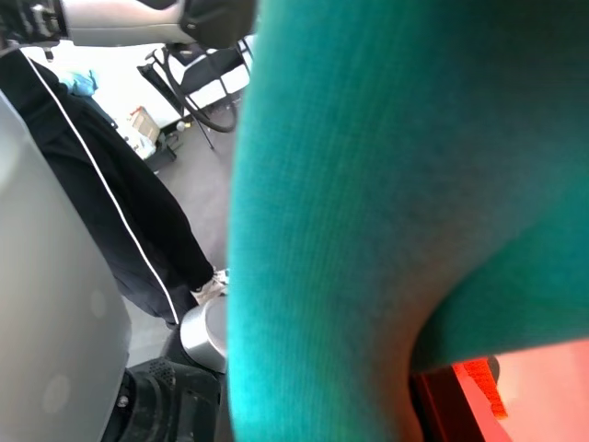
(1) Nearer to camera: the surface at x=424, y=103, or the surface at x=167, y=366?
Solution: surface at x=424, y=103
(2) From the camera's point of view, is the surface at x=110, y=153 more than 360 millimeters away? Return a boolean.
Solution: true
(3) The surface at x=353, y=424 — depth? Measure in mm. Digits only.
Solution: 54
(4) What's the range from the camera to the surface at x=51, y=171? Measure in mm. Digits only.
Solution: 220
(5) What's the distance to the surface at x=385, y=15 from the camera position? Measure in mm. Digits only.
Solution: 38
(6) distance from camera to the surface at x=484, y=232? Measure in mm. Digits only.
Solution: 50
